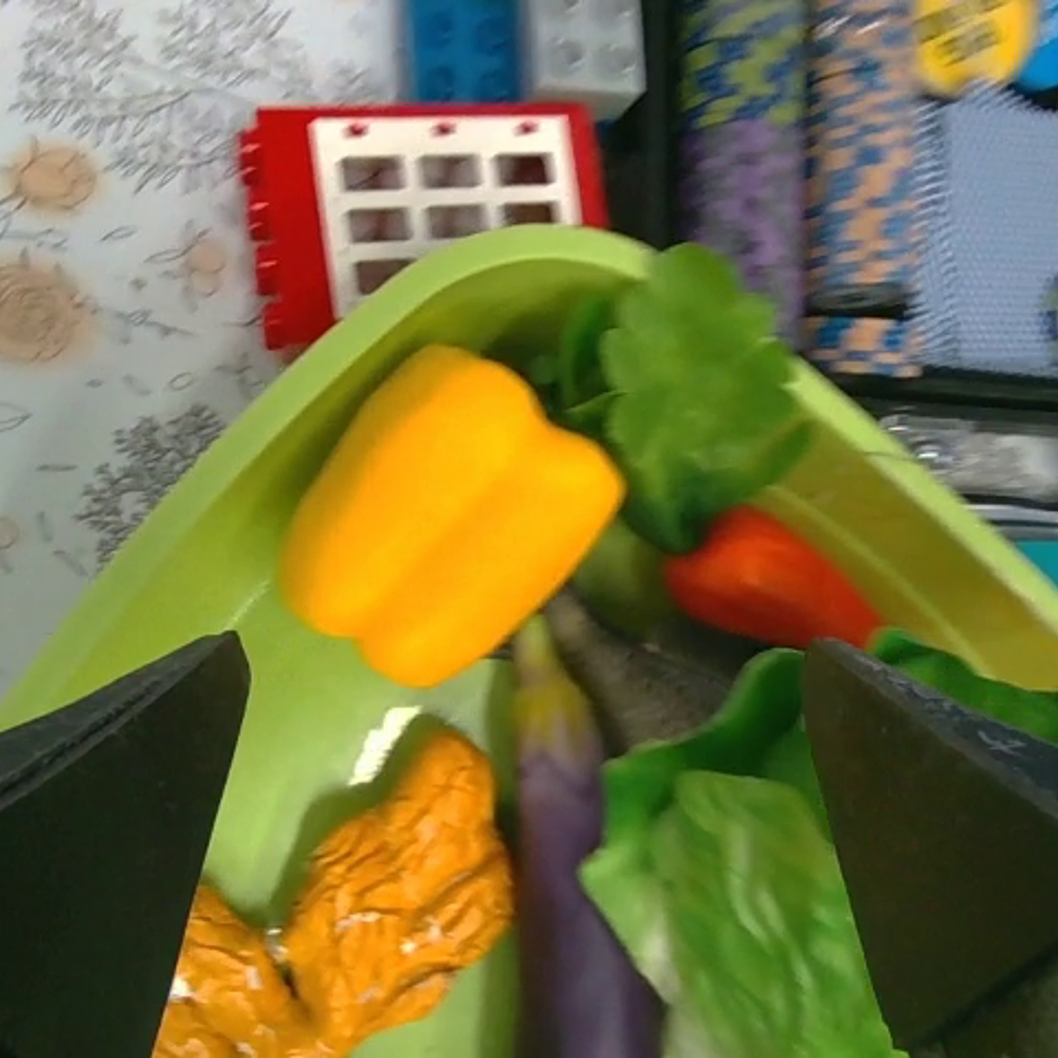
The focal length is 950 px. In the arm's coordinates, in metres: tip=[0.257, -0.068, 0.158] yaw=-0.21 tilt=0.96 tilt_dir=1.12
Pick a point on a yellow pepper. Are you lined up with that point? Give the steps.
Yellow pepper: pixel (455, 512)
Going straight down, the gripper lands at: (412, 630)
Offset right in the image ≈ 0.007 m
Offset up in the image ≈ 0.028 m
Image right, in the arm's axes = (cos(yaw), sin(yaw)) = (cos(-0.21), sin(-0.21)) = (0.978, -0.208)
Image up, in the arm's axes = (-sin(yaw), cos(yaw)) = (0.208, 0.978)
Move = offset right · image right + offset up · image up = 0.007 · (0.978, -0.208) + 0.028 · (0.208, 0.978) = (0.013, 0.026) m
New position = tip + move = (0.257, -0.068) + (0.013, 0.026) = (0.270, -0.042) m
Distance to move = √(0.013² + 0.026²) = 0.029 m
Lined up (within 0.02 m)? 0.029 ≥ 0.02, so no
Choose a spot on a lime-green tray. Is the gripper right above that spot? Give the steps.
Lime-green tray: pixel (486, 296)
Going straight down, the gripper lands at: (412, 630)
Offset right in the image ≈ 0.016 m
Offset up in the image ≈ 0.080 m
Image right, in the arm's axes = (cos(yaw), sin(yaw)) = (cos(-0.21), sin(-0.21)) = (0.978, -0.208)
Image up, in the arm's axes = (-sin(yaw), cos(yaw)) = (0.208, 0.978)
Move = offset right · image right + offset up · image up = 0.016 · (0.978, -0.208) + 0.080 · (0.208, 0.978) = (0.032, 0.075) m
New position = tip + move = (0.257, -0.068) + (0.032, 0.075) = (0.289, 0.007) m
Distance to move = √(0.032² + 0.075²) = 0.082 m
Lined up (within 0.02 m)? 0.082 ≥ 0.02, so no
